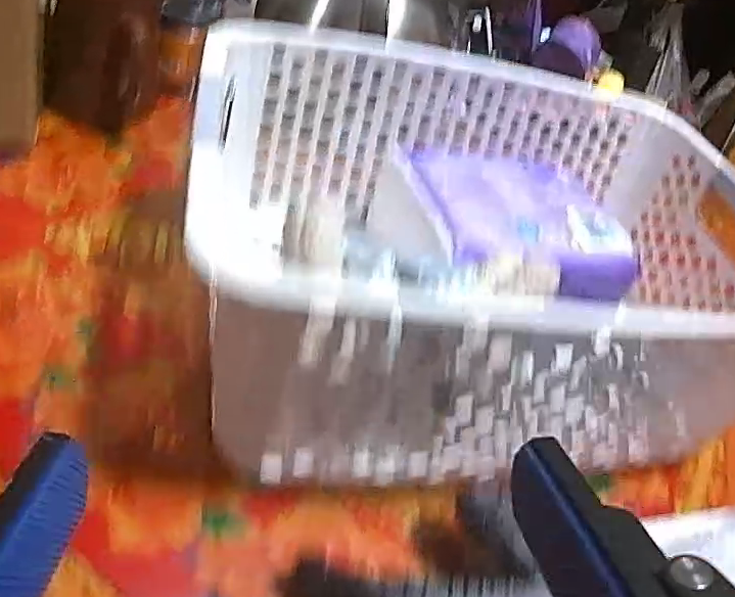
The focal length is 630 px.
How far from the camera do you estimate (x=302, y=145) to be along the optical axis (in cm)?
35.0

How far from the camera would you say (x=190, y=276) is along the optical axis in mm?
334

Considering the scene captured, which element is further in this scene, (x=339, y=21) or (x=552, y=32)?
(x=552, y=32)

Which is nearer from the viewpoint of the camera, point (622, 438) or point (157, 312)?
point (622, 438)

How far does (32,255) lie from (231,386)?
0.608 feet

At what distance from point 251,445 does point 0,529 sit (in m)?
0.148

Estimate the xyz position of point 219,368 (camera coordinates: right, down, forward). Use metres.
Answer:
(-0.049, 0.024, 0.206)

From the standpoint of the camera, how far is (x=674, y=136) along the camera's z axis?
368mm

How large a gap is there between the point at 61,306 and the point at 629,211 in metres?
0.362

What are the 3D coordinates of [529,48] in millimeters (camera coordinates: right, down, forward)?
(185, -275, 647)

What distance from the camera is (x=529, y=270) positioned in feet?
0.774

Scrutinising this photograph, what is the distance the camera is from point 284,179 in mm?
360

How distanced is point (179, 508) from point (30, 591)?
0.162m

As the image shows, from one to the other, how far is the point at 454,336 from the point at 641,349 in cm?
7.3

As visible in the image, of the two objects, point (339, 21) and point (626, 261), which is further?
point (339, 21)

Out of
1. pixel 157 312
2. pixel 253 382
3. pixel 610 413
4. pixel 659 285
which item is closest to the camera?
pixel 253 382

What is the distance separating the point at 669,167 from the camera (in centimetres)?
37.5

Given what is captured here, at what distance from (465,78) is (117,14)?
23.5 centimetres

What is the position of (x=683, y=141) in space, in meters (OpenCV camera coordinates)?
(0.207, -0.098, 0.362)

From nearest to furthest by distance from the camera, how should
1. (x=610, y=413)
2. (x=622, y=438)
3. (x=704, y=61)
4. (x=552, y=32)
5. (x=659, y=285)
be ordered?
(x=610, y=413) < (x=622, y=438) < (x=659, y=285) < (x=552, y=32) < (x=704, y=61)

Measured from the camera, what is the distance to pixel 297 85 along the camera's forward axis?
0.326 meters

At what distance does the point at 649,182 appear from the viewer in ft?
1.281

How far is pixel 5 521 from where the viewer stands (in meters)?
0.080
